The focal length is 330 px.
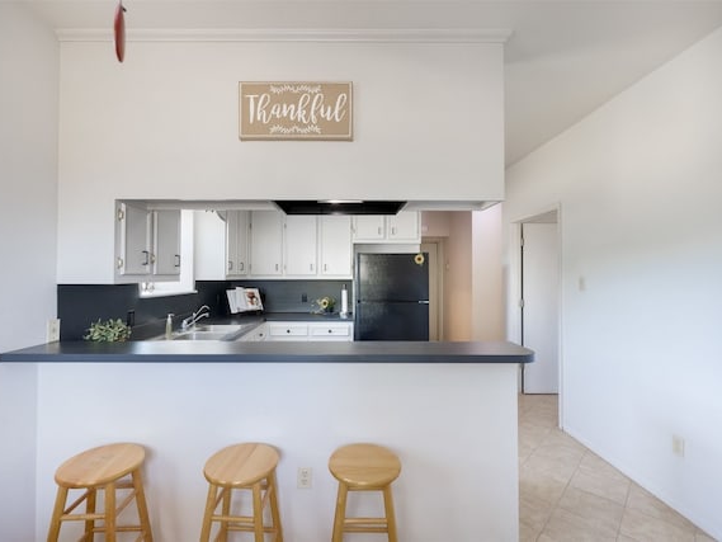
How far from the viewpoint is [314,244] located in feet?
12.1

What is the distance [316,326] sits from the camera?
132 inches

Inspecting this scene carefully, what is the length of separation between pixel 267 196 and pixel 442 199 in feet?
2.92

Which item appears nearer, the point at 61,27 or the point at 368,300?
the point at 61,27

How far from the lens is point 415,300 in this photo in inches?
133

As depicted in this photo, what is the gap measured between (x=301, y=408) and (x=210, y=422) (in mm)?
438

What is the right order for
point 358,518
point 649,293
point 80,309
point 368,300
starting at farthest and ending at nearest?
1. point 368,300
2. point 649,293
3. point 80,309
4. point 358,518

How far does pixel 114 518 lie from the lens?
47.6 inches

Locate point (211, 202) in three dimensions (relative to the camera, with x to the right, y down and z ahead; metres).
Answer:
(-0.82, -0.37, 1.74)

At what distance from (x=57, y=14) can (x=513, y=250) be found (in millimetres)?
4040

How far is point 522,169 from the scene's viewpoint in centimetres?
363

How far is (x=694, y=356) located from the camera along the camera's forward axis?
190 centimetres

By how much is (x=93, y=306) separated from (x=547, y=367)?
4375mm

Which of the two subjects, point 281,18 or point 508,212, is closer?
point 281,18

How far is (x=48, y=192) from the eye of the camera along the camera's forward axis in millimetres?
1539

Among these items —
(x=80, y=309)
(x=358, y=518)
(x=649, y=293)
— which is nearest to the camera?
(x=358, y=518)

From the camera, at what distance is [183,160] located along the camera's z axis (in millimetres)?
1602

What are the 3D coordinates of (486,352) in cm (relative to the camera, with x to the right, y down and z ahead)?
(57, 37, 153)

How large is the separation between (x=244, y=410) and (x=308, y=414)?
1.01 ft

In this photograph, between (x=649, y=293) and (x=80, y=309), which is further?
(x=649, y=293)

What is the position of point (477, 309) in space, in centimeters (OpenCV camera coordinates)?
(152, 50, 436)

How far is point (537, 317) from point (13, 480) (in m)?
4.33

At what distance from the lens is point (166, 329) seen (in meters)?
2.42
